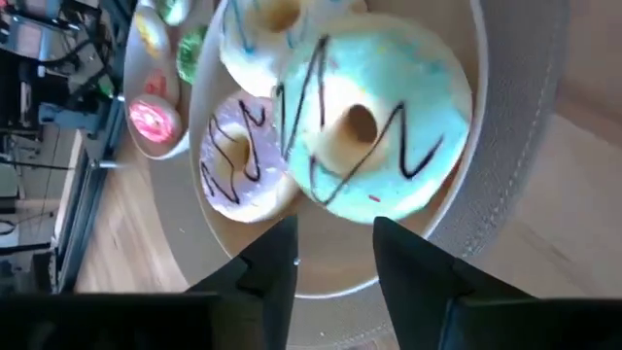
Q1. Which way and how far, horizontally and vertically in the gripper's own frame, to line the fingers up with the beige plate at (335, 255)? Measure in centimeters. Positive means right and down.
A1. [0.3, 5.1]

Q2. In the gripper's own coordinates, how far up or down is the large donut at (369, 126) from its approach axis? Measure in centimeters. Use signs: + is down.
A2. -3.1

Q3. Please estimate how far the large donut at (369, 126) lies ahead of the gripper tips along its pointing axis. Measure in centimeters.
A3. 3.1

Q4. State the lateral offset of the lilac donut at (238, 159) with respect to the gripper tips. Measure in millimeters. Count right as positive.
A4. -57

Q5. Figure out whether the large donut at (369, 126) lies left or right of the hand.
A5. right

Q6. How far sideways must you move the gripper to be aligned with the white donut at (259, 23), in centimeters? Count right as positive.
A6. -3.9

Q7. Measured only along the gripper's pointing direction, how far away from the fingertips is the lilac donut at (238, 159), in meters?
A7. 0.090

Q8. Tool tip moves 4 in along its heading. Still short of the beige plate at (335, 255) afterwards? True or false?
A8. False

